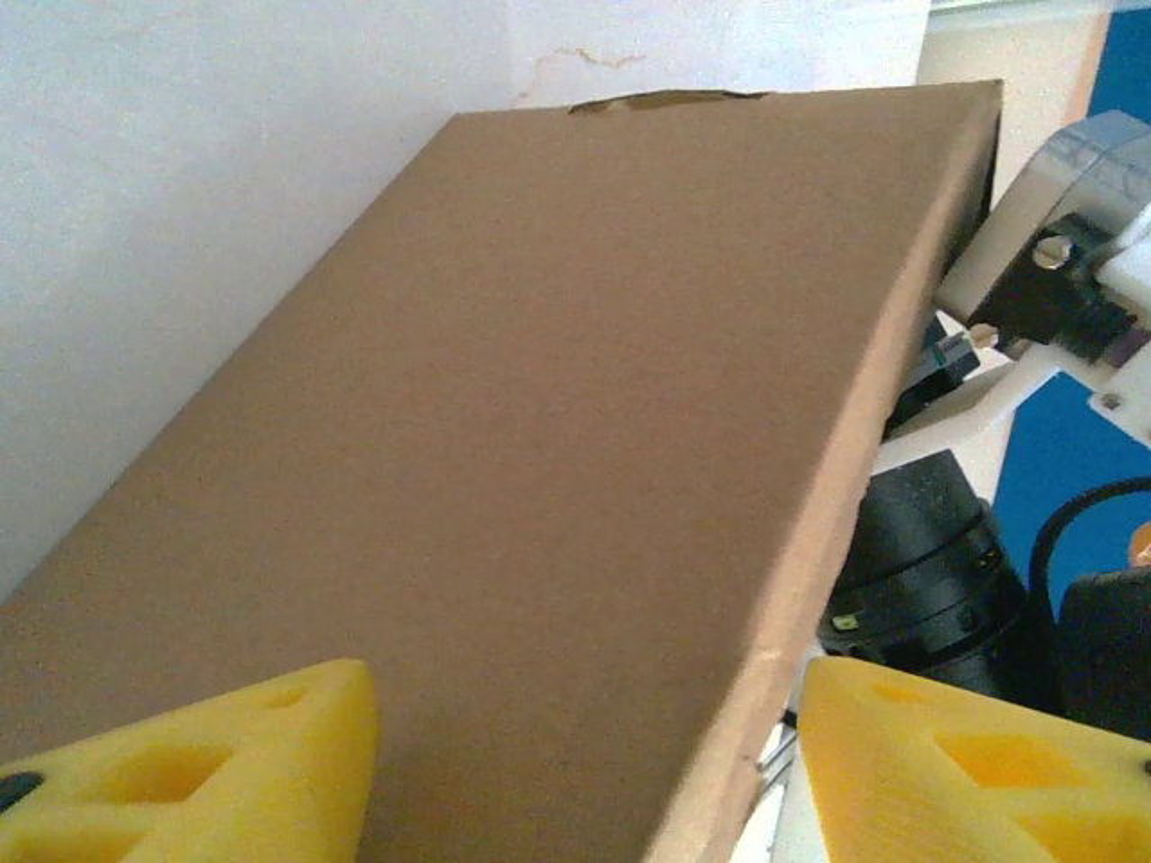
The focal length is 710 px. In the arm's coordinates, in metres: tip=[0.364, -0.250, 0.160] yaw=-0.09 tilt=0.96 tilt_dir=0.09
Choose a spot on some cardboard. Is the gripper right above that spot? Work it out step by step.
Cardboard: at (536, 457)
Going straight down, the gripper lands at: (588, 693)
Error right in the image ≈ 0.025 m (measured parallel to the ground, though from here the point appears left of the landing spot)
Error up in the image ≈ 0.019 m
Image right, in the arm's axes = (cos(yaw), sin(yaw)) = (cos(-0.09), sin(-0.09)) = (0.996, -0.090)
Image up, in the arm's axes = (-sin(yaw), cos(yaw)) = (0.090, 0.996)
Move = error right · image right + error up · image up = 0.025 · (0.996, -0.090) + 0.019 · (0.090, 0.996) = (0.027, 0.017) m
New position = tip + move = (0.364, -0.250) + (0.027, 0.017) = (0.391, -0.233) m
Length of the move = √(0.027² + 0.017²) = 0.032 m
Lined up (within 0.02 m)? 0.032 ≥ 0.02, so no
